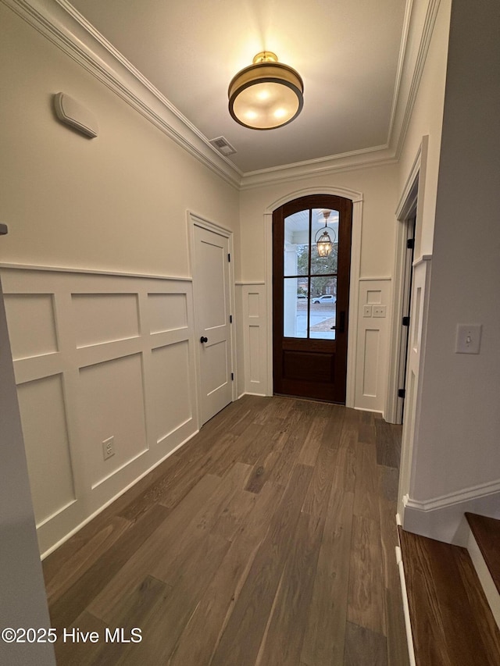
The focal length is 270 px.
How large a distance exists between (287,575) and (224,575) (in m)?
0.30

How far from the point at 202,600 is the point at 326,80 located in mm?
3021

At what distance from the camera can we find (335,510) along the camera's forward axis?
169 centimetres

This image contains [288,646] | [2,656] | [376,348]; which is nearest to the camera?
[2,656]

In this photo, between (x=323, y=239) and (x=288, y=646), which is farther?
(x=323, y=239)

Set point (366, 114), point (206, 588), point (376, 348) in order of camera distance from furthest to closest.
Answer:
point (376, 348) > point (366, 114) > point (206, 588)

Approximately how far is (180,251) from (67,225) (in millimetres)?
952

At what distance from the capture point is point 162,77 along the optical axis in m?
1.77

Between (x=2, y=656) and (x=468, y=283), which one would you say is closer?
(x=2, y=656)

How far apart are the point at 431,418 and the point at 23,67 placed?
8.24 ft

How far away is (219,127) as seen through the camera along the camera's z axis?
2.28m

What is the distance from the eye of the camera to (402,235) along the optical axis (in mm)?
2547

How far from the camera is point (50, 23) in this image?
1312 millimetres

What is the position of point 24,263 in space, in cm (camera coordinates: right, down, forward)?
(-107, -33, 129)

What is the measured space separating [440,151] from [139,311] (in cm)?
189

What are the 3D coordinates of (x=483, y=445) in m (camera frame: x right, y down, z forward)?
(1.06, 0.51, 1.24)

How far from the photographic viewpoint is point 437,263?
1176 millimetres

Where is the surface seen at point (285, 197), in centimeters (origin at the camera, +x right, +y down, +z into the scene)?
(41, -155, 313)

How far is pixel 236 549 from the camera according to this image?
144 centimetres

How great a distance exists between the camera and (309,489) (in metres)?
1.87

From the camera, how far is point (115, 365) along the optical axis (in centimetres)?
180

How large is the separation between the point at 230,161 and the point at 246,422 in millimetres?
2737

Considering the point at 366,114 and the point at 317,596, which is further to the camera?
the point at 366,114
